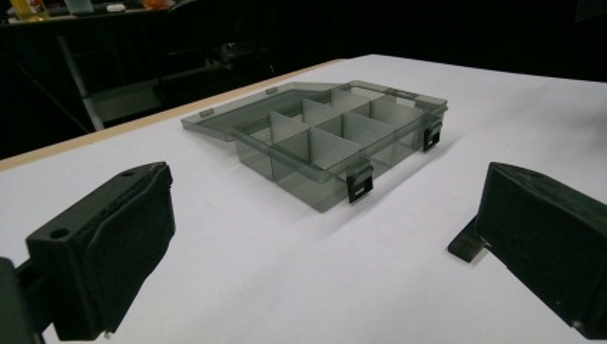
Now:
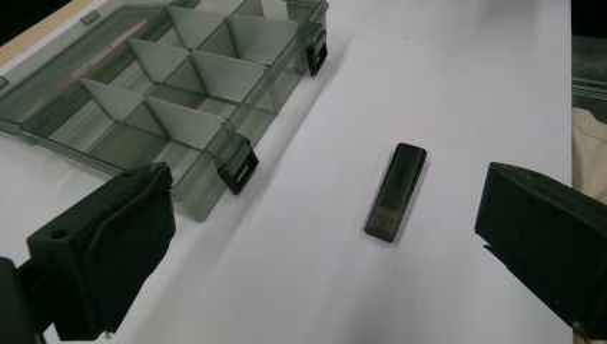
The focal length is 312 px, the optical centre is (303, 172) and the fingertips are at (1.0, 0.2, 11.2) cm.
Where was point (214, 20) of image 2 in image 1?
[362, 100]
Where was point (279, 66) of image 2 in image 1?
[405, 132]
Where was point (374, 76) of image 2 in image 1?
[475, 162]
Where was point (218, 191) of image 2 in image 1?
[338, 198]
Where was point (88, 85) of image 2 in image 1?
[272, 116]
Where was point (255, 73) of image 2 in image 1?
[386, 131]
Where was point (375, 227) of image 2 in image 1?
[458, 246]
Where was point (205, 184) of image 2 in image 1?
[331, 190]
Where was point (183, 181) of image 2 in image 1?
[327, 171]
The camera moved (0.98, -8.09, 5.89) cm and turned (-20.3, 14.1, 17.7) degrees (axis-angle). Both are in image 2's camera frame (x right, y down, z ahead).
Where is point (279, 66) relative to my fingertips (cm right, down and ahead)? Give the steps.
Match in image 1: (405, 132)
Lens distortion: small
Without the rotation = (405, 132) rotated by (20.3, -14.1, -17.7) degrees = (297, -6)
Disparity in y = -6 − 66 = -72 px
Pixels from centre = -6 − 172 = -178 px
Depth = (focal length × move down − pixels from centre × move ahead) / disparity = (312 × (-8.09) − (-178) × 5.89) / (-72) = (-2524.08 − (-1048.42)) / (-72) = -1475.66 / (-72) = 20.5 cm
Right of the camera = (x − centre x) × depth / focal length = (279 − 303) × 20.5 / 312 = -1.6 cm
Down from the camera = (y − centre y) × depth / focal length = (66 − 172) × 20.5 / 312 = -7.0 cm
Offset = (right, down, depth) − fingertips = (-1.6, -7.0, 20.5) − (1.0, 0.2, 11.2) = (-2.6, -7.2, 9.3) cm
Would closing now pinch that exact spot? no
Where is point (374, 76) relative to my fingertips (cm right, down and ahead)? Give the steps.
Match in image 1: (475, 162)
Lens distortion: small
Without the rotation = (475, 162) rotated by (20.3, -14.1, -17.7) degrees = (370, 11)
Disparity in y = 11 − 76 = -65 px
Pixels from centre = 11 − 172 = -161 px
Depth = (focal length × move down − pixels from centre × move ahead) / disparity = (312 × (-8.09) − (-161) × 5.89) / (-65) = (-2524.08 − (-948.29)) / (-65) = -1575.79 / (-65) = 24.2 cm
Right of the camera = (x − centre x) × depth / focal length = (374 − 303) × 24.2 / 312 = 5.5 cm
Down from the camera = (y − centre y) × depth / focal length = (76 − 172) × 24.2 / 312 = -7.4 cm
Offset = (right, down, depth) − fingertips = (5.5, -7.4, 24.2) − (1.0, 0.2, 11.2) = (4.5, -7.6, 13.0) cm
Would closing now pinch that exact spot? no
